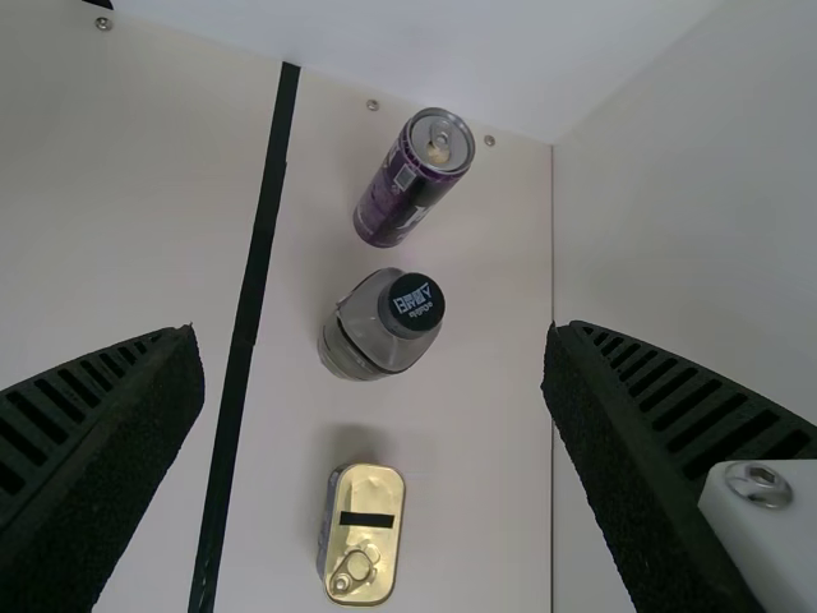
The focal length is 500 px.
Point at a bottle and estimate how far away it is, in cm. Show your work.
Location: (383, 323)
Endpoints: (351, 292), (415, 362)
Span in pixels = √((415 − 351)² + (362 − 292)²) = 95 px
Actual span ≈ 6.4 cm
Depth = focal length × actual span ÷ span in pixels = 500 × 6.4 ÷ 95 = 33.7 cm
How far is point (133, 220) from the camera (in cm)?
42.0
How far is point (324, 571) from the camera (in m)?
0.367
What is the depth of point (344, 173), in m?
0.500
